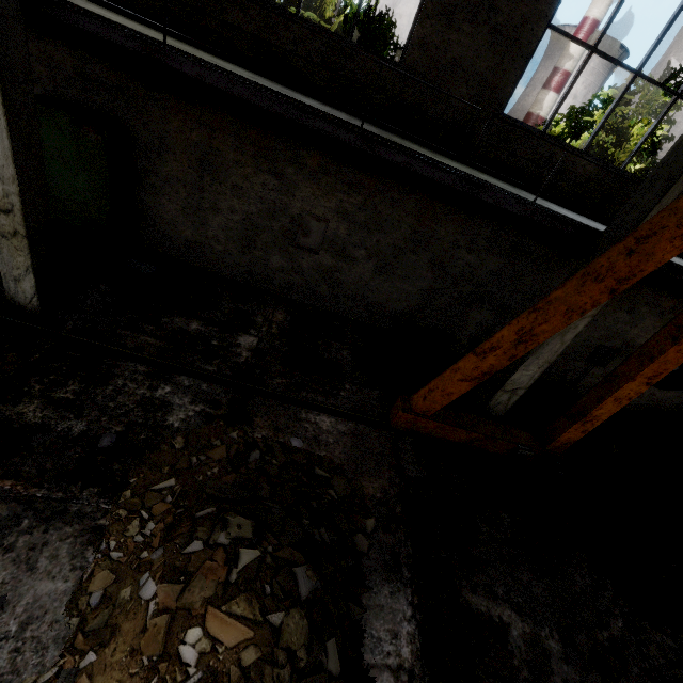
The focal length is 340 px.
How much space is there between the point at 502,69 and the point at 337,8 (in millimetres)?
9879

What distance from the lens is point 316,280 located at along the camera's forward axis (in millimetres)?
8180

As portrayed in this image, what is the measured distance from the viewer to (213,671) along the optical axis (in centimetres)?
263

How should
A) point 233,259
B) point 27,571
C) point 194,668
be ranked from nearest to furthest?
1. point 194,668
2. point 27,571
3. point 233,259

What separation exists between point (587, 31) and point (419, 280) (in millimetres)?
86370

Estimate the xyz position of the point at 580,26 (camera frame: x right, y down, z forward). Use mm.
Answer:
(42888, -56705, 61406)

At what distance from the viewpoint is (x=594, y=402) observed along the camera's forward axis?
518 cm

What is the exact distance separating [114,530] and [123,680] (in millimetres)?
1330

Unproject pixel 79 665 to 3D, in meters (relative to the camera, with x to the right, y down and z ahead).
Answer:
(-2.13, 2.64, 2.78)

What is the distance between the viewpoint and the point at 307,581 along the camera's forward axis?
3.35 meters

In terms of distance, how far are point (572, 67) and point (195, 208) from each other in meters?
87.6

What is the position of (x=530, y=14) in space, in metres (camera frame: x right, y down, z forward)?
(3.01, -5.20, 5.43)

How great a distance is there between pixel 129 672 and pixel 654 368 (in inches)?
251

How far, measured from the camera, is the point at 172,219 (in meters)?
7.46

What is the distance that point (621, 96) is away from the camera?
19.9 ft

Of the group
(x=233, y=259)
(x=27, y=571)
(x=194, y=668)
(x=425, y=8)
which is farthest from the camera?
(x=233, y=259)

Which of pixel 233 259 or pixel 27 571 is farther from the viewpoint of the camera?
pixel 233 259

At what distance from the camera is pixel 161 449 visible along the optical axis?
14.4 ft

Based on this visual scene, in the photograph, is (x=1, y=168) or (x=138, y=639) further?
(x=1, y=168)

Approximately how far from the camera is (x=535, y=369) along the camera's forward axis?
574cm

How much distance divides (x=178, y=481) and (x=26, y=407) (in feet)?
7.04

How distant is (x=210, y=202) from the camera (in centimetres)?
723

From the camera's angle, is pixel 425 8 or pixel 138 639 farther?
pixel 425 8
